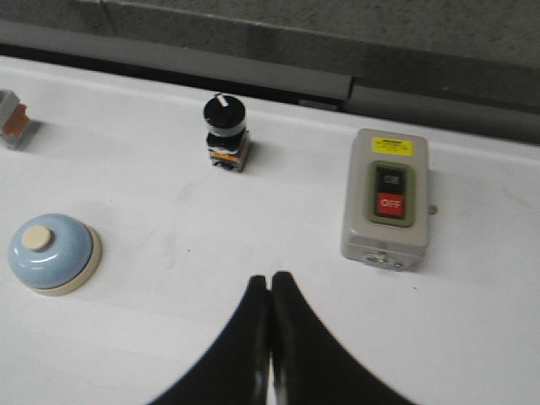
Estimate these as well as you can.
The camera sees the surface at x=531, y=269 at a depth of 33.6 centimetres.
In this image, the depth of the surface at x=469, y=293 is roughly 32.6 centimetres.
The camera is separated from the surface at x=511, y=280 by 33.1 centimetres.
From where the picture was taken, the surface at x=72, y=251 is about 31.2 centimetres away.
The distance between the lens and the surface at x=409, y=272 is 33.4 centimetres.
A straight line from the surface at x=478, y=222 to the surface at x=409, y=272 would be 8.0 centimetres long.
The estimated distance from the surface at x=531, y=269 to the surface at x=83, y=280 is 35.6 centimetres.
